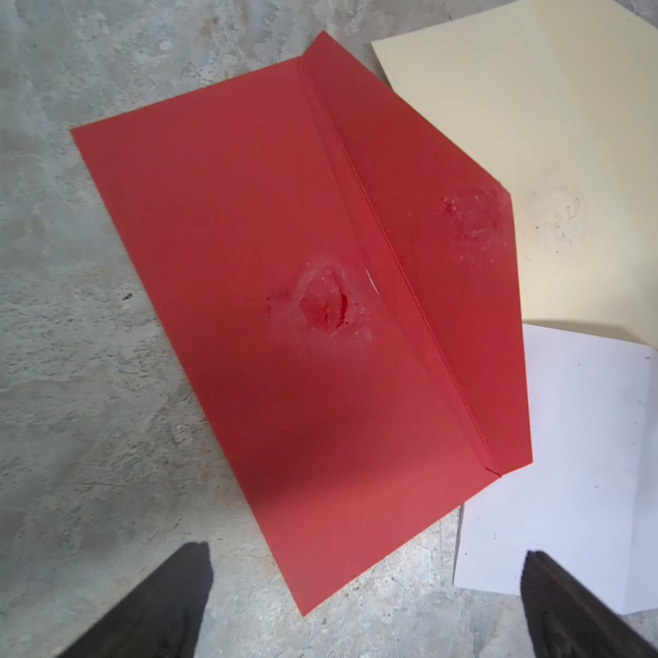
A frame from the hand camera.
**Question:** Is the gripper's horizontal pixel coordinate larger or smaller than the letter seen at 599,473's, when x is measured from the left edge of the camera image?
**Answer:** Smaller

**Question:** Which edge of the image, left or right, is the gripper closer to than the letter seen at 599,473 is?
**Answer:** Left

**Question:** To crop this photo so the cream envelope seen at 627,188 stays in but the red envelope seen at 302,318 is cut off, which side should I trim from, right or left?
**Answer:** Left

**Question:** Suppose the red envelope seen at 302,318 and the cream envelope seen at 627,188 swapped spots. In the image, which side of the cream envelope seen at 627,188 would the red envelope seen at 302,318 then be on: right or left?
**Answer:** Right

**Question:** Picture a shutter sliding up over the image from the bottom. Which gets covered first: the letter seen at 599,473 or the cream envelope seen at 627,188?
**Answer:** The letter

